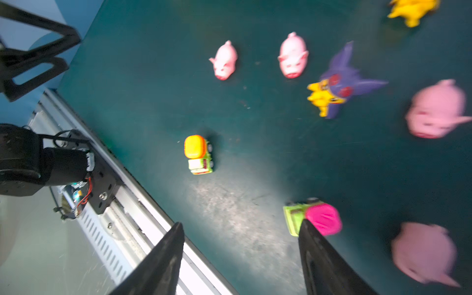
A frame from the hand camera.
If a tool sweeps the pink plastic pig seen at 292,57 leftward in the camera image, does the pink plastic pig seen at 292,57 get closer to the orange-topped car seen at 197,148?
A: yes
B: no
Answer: A
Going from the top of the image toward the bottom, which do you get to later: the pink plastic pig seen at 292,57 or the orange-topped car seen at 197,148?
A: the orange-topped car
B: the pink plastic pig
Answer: A
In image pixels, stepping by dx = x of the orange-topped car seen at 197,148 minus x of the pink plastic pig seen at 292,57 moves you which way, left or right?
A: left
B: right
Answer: A
